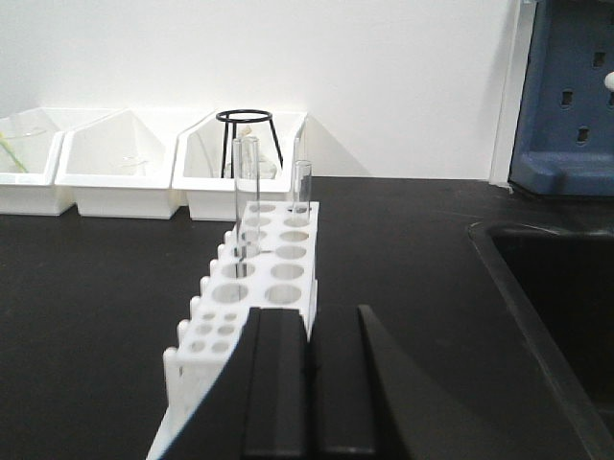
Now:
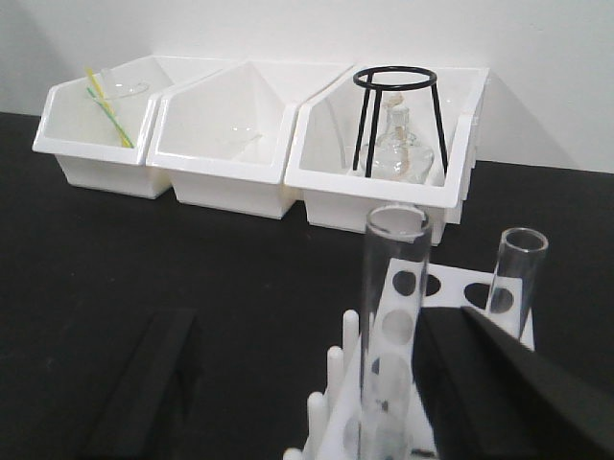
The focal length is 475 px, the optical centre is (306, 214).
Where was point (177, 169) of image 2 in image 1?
[83, 185]
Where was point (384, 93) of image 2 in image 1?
[238, 125]
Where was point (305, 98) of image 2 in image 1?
[182, 130]
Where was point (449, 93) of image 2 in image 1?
[282, 129]
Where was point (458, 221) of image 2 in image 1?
hidden
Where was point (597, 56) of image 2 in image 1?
[370, 102]
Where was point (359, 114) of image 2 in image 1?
[221, 142]
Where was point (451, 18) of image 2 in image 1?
[278, 79]
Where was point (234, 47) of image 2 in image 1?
[115, 99]
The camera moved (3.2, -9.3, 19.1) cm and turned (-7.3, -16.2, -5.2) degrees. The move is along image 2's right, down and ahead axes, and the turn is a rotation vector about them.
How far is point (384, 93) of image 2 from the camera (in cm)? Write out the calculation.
In image 1: (238, 125)
Lens distortion: small
With the camera's turn undone = (238, 125) rotated by (7.3, 16.2, 5.2) degrees = (385, 60)
Shift in y = 60 - 93 = -33 px
Pixels from centre = 60 - 214 = -154 px
Depth = (focal length * move down - pixels from centre * move ahead) / shift = (475 * (-9.3) - (-154) * 19.1) / (-33) = (-4417.5 - (-2941.4)) / (-33) = -1476.1 / (-33) = 44.7 cm
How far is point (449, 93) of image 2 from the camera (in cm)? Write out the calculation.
In image 1: (282, 129)
Lens distortion: small
With the camera's turn undone = (282, 129) rotated by (7.3, 16.2, 5.2) degrees = (431, 65)
Shift in y = 65 - 93 = -28 px
Pixels from centre = 65 - 214 = -149 px
Depth = (focal length * move down - pixels from centre * move ahead) / shift = (475 * (-9.3) - (-149) * 19.1) / (-28) = (-4417.5 - (-2845.9)) / (-28) = -1571.6 / (-28) = 56.1 cm
